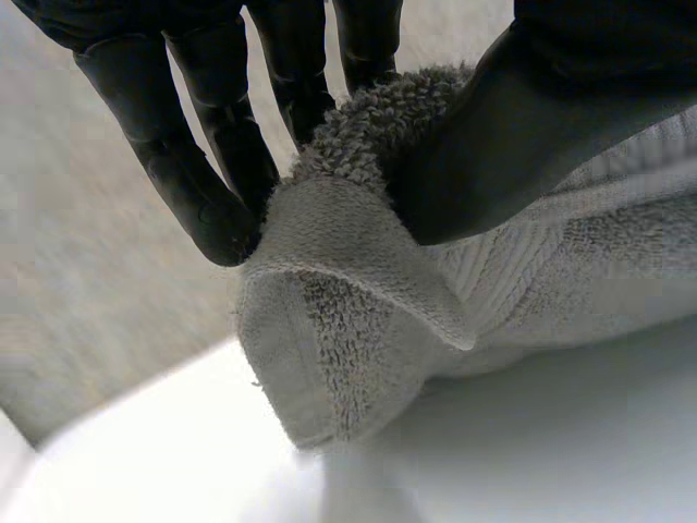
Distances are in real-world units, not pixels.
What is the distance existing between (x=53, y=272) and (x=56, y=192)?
0.334 feet

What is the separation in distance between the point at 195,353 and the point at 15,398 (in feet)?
0.73

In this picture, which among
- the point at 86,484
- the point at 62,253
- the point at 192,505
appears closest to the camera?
the point at 192,505

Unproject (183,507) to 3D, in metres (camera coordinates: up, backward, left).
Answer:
(-0.193, -0.337, 0.132)

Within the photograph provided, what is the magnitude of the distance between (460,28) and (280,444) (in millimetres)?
664

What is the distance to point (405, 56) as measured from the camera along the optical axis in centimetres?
65.6

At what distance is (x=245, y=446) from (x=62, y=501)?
0.670 feet

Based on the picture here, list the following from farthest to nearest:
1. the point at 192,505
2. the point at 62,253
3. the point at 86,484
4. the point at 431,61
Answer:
the point at 431,61 → the point at 62,253 → the point at 86,484 → the point at 192,505

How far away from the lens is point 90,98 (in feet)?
1.70

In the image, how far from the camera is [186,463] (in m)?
0.39

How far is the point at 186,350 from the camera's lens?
2.004ft

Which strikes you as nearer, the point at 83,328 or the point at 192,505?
the point at 192,505

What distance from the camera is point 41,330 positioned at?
1.787 ft

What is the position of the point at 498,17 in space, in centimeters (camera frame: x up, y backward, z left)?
(41.0, -70.3, -24.7)

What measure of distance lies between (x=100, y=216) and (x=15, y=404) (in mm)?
266

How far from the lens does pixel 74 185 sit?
53.0 cm

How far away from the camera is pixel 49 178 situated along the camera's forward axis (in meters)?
0.52

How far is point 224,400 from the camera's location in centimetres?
47.0

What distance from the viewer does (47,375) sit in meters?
0.56

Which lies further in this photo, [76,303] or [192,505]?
[76,303]

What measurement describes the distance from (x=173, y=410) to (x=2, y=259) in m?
0.28

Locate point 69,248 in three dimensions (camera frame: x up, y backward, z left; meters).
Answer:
(0.021, -0.540, 0.357)

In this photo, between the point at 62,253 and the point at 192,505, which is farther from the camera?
the point at 62,253
